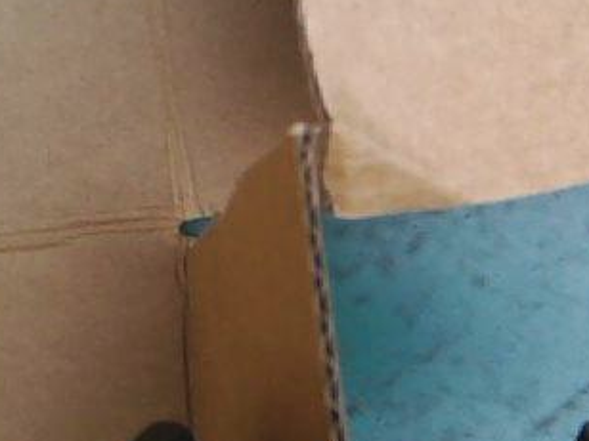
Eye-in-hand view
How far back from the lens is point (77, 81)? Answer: 17.2 centimetres
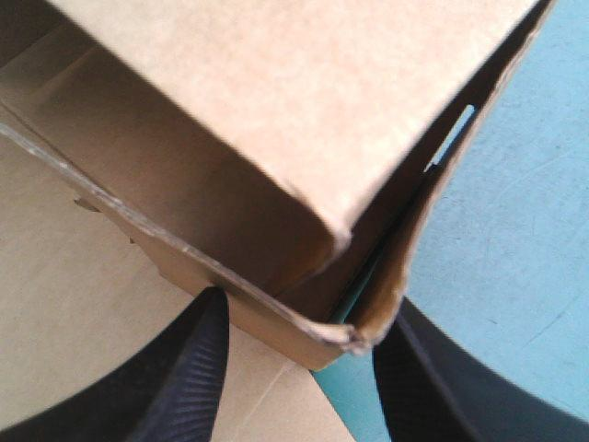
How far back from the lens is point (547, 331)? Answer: 25.6 centimetres
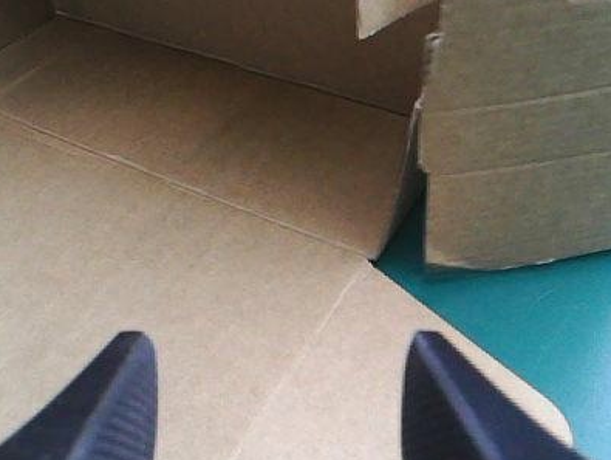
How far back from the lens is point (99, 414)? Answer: 9.2 centimetres
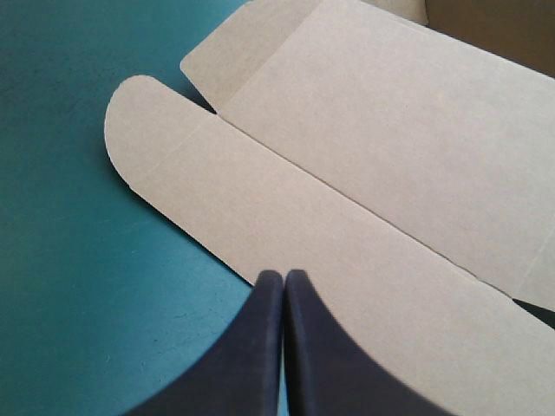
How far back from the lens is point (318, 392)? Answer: 6.5 centimetres
